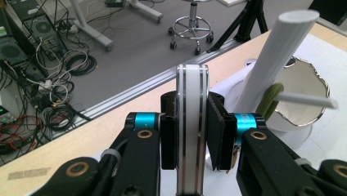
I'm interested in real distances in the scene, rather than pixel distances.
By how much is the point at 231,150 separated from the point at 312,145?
35.0 cm

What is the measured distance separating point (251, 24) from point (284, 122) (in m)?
1.339

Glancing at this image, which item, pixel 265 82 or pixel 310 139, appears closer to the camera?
pixel 265 82

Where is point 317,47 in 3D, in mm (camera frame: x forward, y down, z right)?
(499, -143, 406)

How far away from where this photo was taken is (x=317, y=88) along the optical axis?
307 mm

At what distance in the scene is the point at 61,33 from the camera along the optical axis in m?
1.568

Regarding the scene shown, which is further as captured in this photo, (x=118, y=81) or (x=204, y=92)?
(x=118, y=81)

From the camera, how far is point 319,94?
0.304 m

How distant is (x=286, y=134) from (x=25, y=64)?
56.83 inches

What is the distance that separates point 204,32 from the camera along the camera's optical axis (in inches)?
62.32

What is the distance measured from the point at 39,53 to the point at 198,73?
1565mm

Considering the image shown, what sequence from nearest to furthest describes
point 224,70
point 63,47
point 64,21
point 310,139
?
point 310,139, point 224,70, point 63,47, point 64,21

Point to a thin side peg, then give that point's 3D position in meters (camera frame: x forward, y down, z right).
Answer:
(305,98), at (0.131, 0.000, 0.098)

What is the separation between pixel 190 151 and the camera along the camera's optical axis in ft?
0.296

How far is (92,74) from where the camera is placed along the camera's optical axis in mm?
1308

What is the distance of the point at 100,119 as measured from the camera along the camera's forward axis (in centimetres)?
37.8

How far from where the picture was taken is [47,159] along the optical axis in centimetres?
32.7

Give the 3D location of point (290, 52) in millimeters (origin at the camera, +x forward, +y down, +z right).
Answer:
(119, -31, 79)
